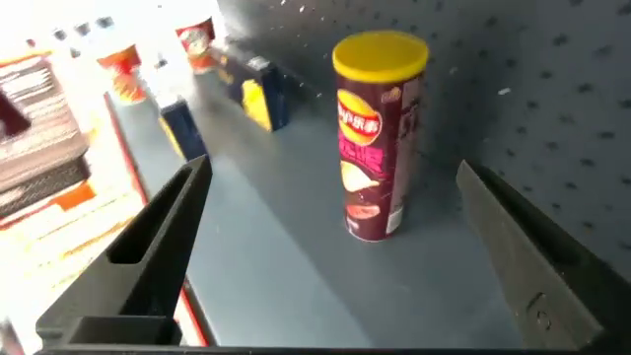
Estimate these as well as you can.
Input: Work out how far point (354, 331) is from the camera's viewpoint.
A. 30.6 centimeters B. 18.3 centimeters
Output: A.
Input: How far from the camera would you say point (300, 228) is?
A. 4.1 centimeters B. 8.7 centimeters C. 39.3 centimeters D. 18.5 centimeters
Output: C.
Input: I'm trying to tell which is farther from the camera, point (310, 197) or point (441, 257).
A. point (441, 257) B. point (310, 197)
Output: B.
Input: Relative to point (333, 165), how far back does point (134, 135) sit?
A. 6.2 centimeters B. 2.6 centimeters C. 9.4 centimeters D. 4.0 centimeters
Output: C.
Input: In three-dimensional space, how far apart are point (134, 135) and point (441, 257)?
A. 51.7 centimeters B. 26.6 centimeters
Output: A.
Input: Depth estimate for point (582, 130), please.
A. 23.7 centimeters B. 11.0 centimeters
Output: A.
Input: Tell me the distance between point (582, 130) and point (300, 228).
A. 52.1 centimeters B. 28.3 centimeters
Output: B.
